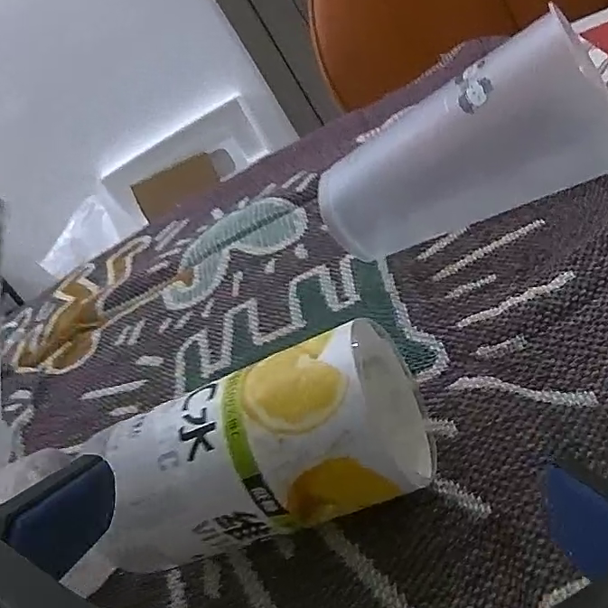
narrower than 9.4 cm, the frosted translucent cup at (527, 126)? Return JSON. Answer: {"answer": true}
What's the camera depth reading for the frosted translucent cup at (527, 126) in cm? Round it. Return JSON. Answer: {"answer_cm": 28}
